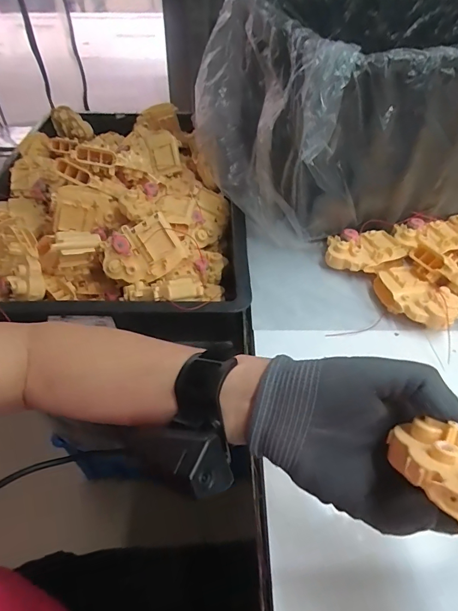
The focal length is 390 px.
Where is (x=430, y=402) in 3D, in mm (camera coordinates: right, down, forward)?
(110, 53, 213)

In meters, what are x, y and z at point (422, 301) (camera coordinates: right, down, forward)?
(0.212, -0.004, 0.430)

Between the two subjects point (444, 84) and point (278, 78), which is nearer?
point (444, 84)

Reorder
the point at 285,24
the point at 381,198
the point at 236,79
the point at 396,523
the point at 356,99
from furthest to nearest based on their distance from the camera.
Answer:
the point at 236,79 → the point at 381,198 → the point at 285,24 → the point at 356,99 → the point at 396,523

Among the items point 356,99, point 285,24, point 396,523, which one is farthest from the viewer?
point 285,24

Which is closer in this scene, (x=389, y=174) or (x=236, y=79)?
(x=389, y=174)

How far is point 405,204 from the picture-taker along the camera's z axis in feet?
1.691

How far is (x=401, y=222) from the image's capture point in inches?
21.15

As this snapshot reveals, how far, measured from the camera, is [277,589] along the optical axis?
0.282 metres

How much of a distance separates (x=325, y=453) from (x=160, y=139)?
553mm

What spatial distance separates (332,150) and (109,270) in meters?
0.292

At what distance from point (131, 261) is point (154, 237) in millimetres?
41

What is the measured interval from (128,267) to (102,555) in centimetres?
34.5

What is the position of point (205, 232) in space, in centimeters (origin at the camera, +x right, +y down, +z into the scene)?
(-3.4, -10.6, 57.3)

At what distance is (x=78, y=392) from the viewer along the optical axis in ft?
0.955

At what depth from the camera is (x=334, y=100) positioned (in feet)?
1.248

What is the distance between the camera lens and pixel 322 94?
373 millimetres

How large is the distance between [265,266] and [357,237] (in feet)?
0.410

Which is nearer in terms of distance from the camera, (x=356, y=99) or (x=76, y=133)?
(x=356, y=99)

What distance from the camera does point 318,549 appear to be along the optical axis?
0.298 m

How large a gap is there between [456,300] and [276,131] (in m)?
0.275

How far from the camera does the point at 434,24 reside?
2.352ft

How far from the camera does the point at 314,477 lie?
23.0cm
